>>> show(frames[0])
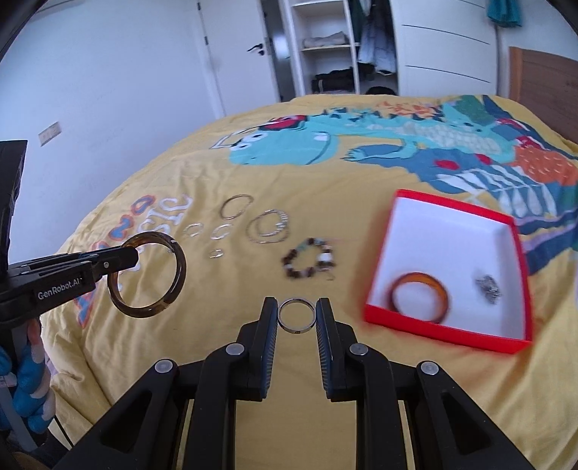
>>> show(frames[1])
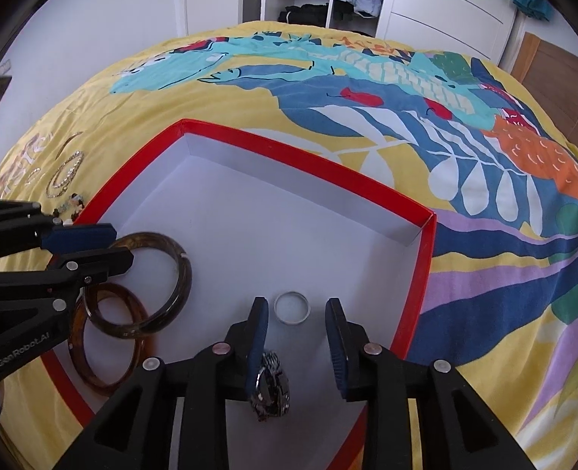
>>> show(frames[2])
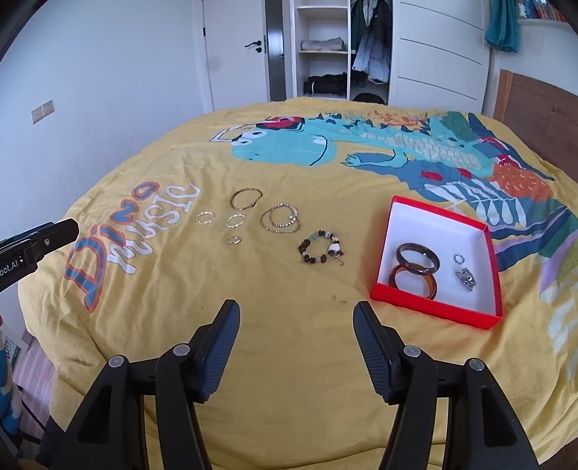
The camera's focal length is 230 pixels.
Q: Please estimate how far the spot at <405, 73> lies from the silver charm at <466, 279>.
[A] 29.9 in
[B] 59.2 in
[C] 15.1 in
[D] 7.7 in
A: [B]
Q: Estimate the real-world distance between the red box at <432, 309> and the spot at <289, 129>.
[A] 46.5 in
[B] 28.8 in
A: [B]
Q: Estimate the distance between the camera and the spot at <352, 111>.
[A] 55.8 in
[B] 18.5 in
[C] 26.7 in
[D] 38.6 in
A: [D]
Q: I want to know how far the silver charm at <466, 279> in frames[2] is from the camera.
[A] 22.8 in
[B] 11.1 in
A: [B]
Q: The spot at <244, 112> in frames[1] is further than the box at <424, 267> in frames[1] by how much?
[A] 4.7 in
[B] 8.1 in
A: [A]
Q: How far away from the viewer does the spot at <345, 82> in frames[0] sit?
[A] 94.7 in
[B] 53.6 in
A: [B]
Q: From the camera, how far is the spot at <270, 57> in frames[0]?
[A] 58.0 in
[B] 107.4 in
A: [A]
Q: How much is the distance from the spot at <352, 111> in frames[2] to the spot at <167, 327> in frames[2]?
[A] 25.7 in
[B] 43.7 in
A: [B]
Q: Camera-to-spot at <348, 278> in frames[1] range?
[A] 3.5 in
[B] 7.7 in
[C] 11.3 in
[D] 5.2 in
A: [D]
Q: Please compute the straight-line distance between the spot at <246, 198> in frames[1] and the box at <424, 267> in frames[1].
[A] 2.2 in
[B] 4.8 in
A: [B]
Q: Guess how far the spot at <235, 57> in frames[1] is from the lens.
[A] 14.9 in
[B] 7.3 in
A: [A]
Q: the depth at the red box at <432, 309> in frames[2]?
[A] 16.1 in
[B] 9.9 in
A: [B]
